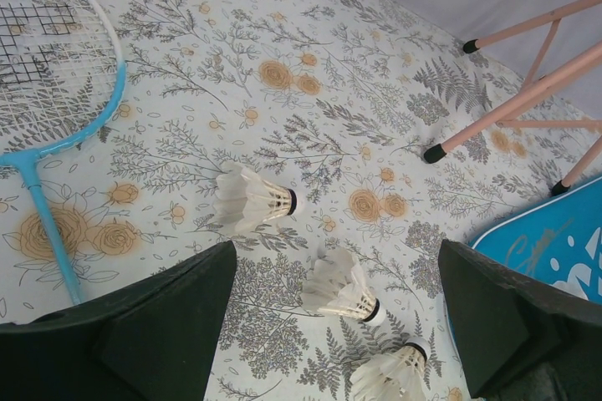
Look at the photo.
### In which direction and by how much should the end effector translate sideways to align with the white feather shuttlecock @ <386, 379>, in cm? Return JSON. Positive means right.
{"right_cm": 3.8}

